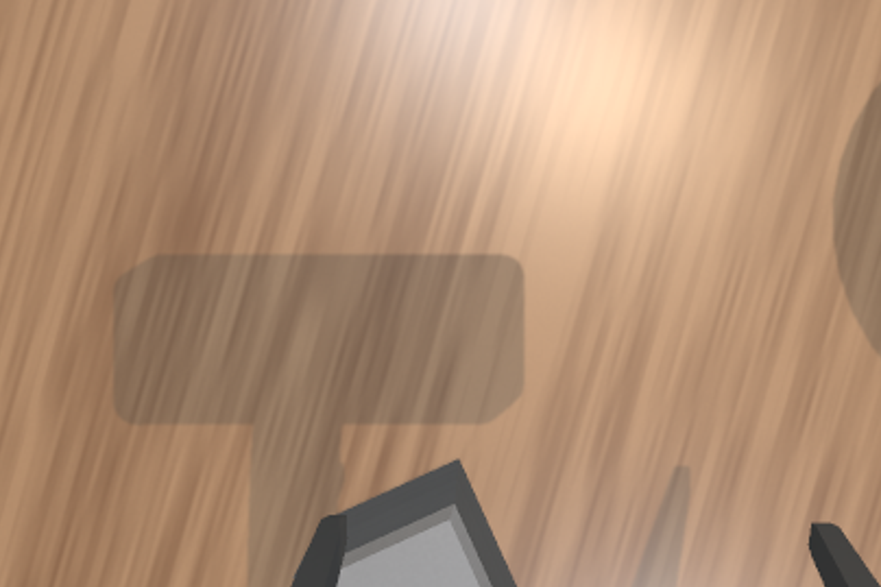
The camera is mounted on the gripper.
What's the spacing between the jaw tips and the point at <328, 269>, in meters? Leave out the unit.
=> 0.069
